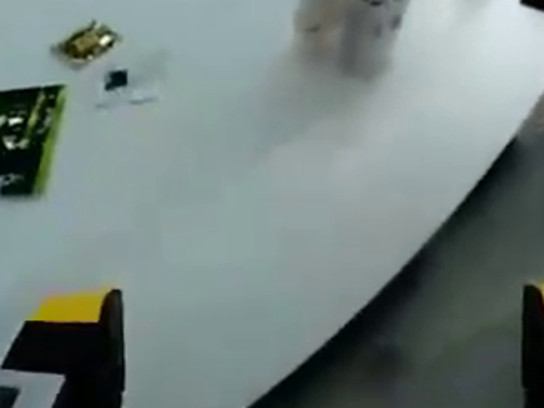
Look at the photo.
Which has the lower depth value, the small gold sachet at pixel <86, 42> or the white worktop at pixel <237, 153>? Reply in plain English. Of the white worktop at pixel <237, 153> and the small gold sachet at pixel <86, 42>, the one nearer the lens is the white worktop.
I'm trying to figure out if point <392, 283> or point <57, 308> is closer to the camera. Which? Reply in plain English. In this photo, of point <392, 283> and point <57, 308>, the one closer to the camera is point <57, 308>.
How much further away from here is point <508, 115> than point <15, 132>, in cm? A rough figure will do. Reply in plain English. From the camera, point <508, 115> is more distant than point <15, 132> by 6 cm.
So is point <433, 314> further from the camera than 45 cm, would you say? no
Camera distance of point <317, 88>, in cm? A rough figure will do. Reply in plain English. Point <317, 88> appears at a camera distance of 34 cm.
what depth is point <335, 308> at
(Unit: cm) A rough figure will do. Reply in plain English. In this image, the depth of point <335, 308> is roughly 23 cm.
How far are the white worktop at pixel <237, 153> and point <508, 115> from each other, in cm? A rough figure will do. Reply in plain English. The real-world distance between the white worktop at pixel <237, 153> and point <508, 115> is approximately 28 cm.
